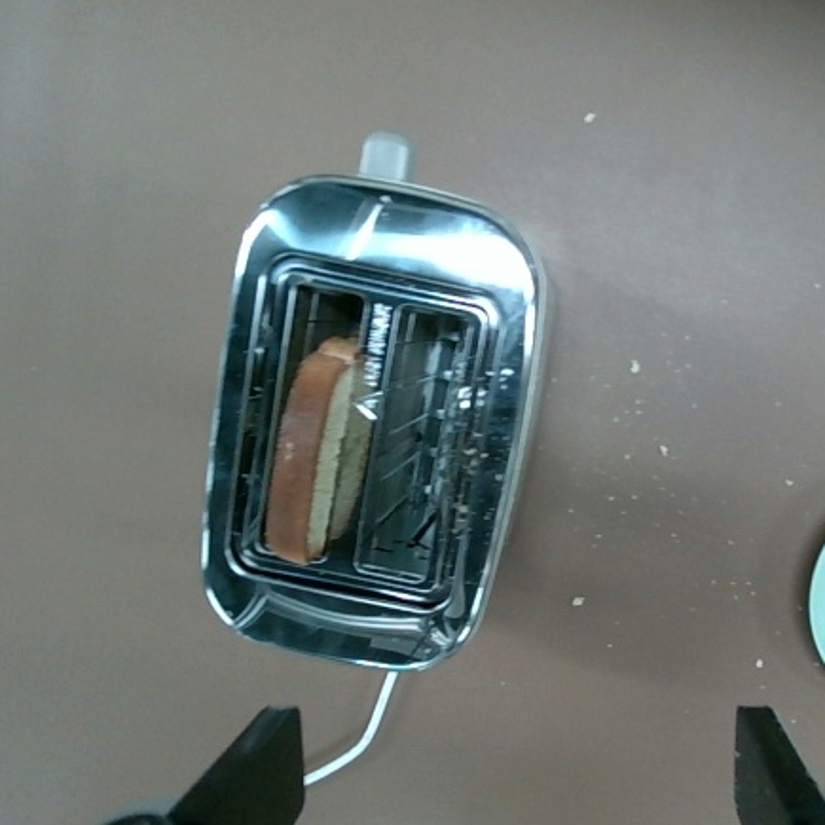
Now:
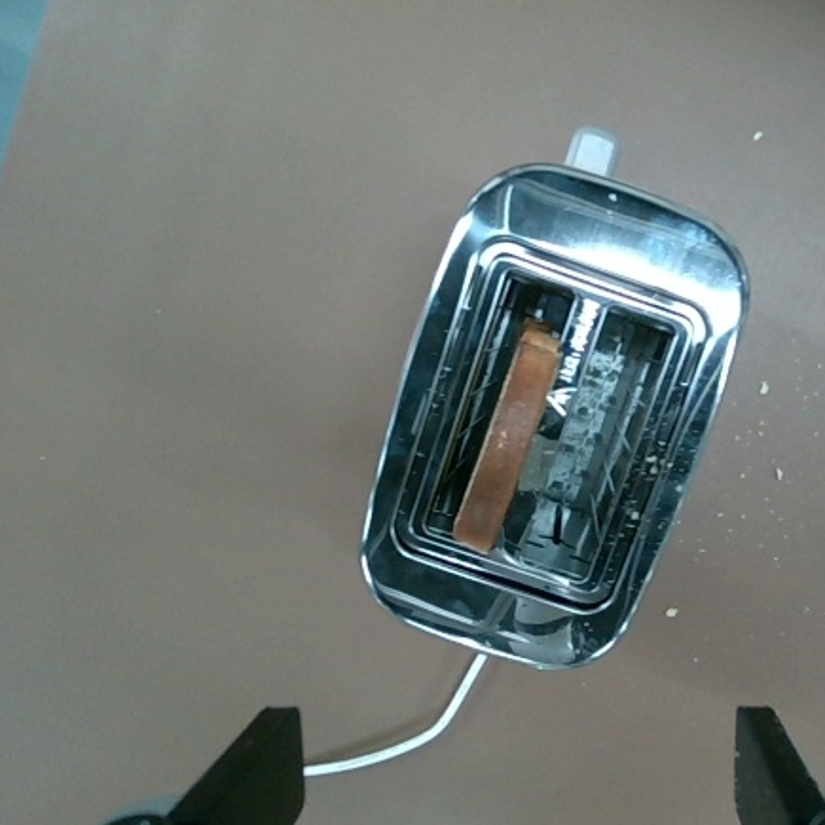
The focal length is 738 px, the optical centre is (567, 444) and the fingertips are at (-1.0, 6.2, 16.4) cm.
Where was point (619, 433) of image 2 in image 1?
[444, 430]
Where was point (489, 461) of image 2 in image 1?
[280, 473]
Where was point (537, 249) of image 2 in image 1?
[322, 260]
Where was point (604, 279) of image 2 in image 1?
[392, 281]
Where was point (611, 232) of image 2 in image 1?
[389, 233]
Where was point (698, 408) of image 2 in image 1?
[504, 395]
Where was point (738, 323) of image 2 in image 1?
[531, 307]
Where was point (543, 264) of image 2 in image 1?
[331, 274]
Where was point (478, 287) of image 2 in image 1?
[274, 304]
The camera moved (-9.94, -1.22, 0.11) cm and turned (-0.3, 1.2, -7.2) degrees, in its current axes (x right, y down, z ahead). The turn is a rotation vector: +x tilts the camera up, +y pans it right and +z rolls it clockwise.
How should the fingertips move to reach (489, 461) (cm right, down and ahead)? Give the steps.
Match in image 1: (280, 473)
Lens distortion: small
With the camera's turn undone = (280, 473) rotated by (0.3, -1.2, 7.2) degrees = (261, 432)
Shift in x = 261 - 489 = -228 px
Pixels from centre = 261 - 567 = -306 px
Depth = (focal length * move right - pixels from centre * move ahead) / shift = (738 * (-9.94) - (-306) * 0.11) / (-228) = (-7335.72 - (-33.66)) / (-228) = -7302.06 / (-228) = 32.0 cm
Right of the camera = (x - centre x) * depth / focal length = (489 - 567) * 32.0 / 738 = -3.4 cm
Down from the camera = (y - centre y) * depth / focal length = (461 - 444) * 32.0 / 738 = 0.7 cm
Offset = (right, down, depth) - fingertips = (-3.4, 0.7, 32.0) - (-1.0, 6.2, 16.4) = (-2.4, -5.5, 15.6) cm
If I closed now, would that point be between the fingertips? no
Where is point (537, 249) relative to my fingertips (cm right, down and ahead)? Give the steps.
Match in image 1: (322, 260)
Lens distortion: small
With the camera's turn undone = (322, 260) rotated by (0.3, -1.2, 7.2) degrees = (330, 224)
Shift in x = 330 - 537 = -207 px
Pixels from centre = 330 - 567 = -237 px
Depth = (focal length * move right - pixels from centre * move ahead) / shift = (738 * (-9.94) - (-237) * 0.11) / (-207) = (-7335.72 - (-26.07)) / (-207) = -7309.65 / (-207) = 35.3 cm
Right of the camera = (x - centre x) * depth / focal length = (537 - 567) * 35.3 / 738 = -1.4 cm
Down from the camera = (y - centre y) * depth / focal length = (249 - 444) * 35.3 / 738 = -9.3 cm
Offset = (right, down, depth) - fingertips = (-1.4, -9.3, 35.3) - (-1.0, 6.2, 16.4) = (-0.4, -15.5, 18.9) cm
If I closed now, would that point be between the fingertips? no
